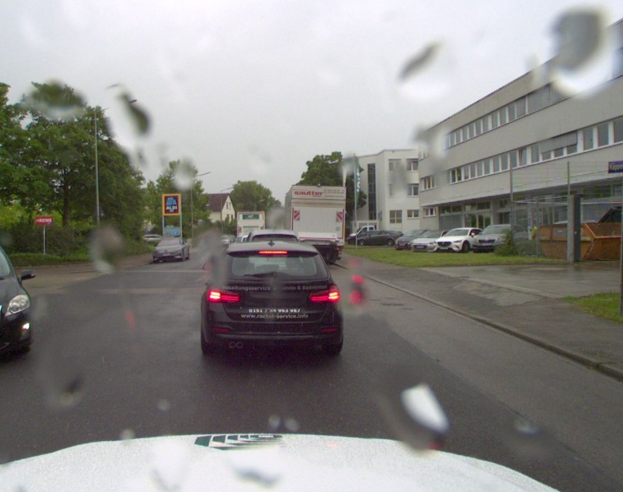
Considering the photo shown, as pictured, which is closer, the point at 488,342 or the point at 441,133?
the point at 488,342

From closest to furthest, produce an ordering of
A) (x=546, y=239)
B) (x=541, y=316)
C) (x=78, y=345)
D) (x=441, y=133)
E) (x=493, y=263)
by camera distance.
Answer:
(x=78, y=345)
(x=541, y=316)
(x=493, y=263)
(x=546, y=239)
(x=441, y=133)

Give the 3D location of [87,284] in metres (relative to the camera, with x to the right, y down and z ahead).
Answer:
(-7.05, 1.20, 15.80)

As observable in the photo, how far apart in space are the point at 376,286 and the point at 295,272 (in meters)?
9.58

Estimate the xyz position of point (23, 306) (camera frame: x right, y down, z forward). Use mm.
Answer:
(-3806, 793, 6544)

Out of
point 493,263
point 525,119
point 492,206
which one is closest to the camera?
point 493,263

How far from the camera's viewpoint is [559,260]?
2091 cm

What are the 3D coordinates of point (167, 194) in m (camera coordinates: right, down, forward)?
(-17.22, -5.93, 60.48)

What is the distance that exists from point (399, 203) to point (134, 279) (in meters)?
64.3

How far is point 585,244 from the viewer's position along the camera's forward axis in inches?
875

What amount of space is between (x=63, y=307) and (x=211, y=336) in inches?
249

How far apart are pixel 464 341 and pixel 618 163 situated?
4276 mm

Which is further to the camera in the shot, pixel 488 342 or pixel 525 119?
pixel 525 119

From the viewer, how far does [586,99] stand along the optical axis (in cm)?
3474

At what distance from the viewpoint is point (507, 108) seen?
151 feet

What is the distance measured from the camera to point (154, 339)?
7.49m

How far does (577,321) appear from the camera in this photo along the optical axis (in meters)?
9.89

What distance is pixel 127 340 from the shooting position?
7340 mm

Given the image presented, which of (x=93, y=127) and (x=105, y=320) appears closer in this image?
(x=105, y=320)

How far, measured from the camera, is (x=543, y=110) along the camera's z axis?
39352mm

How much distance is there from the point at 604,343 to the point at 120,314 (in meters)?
7.86

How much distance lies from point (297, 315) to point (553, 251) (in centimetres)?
1889

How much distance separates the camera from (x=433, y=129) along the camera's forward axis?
60477 millimetres
